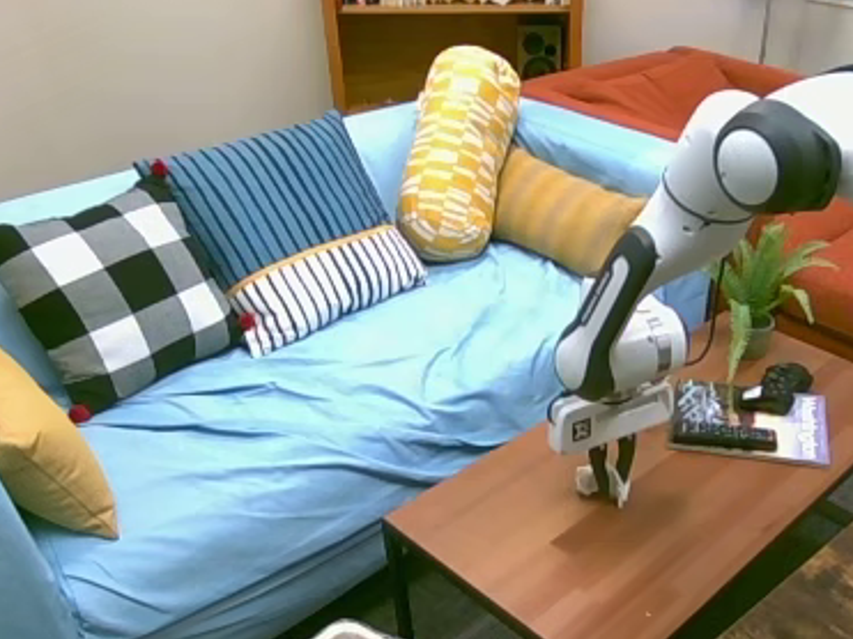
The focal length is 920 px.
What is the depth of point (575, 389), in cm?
113.4
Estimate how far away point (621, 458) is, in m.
1.370
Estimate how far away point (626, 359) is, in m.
1.118
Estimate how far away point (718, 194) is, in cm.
94.5
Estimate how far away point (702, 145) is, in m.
0.934
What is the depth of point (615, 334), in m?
1.065
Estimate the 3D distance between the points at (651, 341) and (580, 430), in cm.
20.3
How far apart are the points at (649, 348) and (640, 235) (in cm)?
17.7
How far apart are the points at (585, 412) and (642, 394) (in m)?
0.091
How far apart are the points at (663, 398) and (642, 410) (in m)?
0.037
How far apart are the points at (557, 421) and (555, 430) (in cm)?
1.6
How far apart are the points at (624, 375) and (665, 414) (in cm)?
25.2
